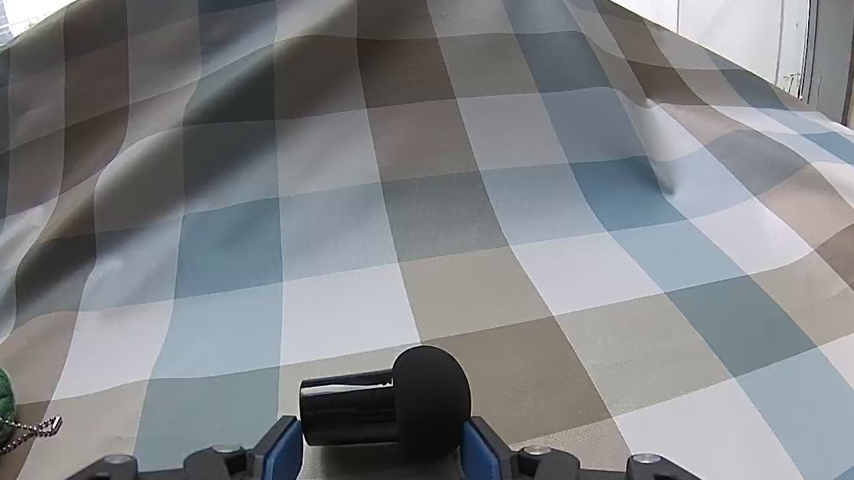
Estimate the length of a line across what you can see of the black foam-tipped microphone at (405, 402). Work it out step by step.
Real size ≈ 4.8 cm
Edges: (299, 402), (470, 402)
Size in the image = 470 - 299 = 171 px
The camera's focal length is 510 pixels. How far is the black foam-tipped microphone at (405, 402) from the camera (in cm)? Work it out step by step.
Depth = focal length · real size / size in the image = 510 · 4.8 / 171 = 14.3 cm
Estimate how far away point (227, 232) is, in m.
0.286
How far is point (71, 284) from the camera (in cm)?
27.4
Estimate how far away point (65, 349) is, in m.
0.235
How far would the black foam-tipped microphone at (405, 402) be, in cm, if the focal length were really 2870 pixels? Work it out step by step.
Depth = focal length · real size / size in the image = 2870 · 4.8 / 171 = 80.6 cm
